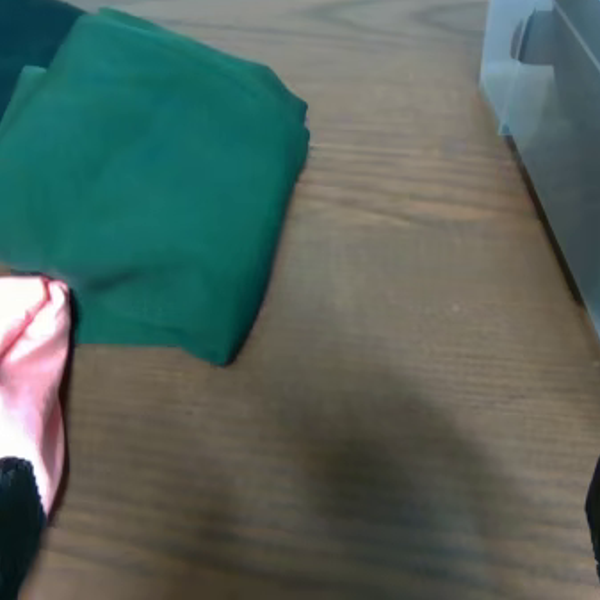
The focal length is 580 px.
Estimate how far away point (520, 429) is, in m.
0.234
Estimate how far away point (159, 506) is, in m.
0.215
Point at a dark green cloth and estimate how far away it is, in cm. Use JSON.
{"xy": [123, 193], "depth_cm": 23.8}
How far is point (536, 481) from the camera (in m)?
0.220
